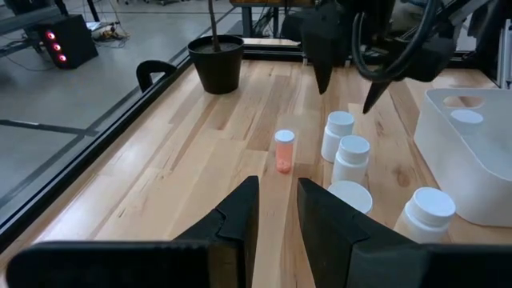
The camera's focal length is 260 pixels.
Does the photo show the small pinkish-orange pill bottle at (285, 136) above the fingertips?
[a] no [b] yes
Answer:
b
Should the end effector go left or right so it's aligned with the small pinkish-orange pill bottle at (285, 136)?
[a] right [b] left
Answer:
a
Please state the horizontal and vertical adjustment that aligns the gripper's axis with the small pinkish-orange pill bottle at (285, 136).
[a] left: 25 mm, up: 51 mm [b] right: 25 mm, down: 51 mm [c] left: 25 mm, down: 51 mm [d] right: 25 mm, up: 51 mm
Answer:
b
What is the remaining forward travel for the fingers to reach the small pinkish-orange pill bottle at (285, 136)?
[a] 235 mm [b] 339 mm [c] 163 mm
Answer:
a
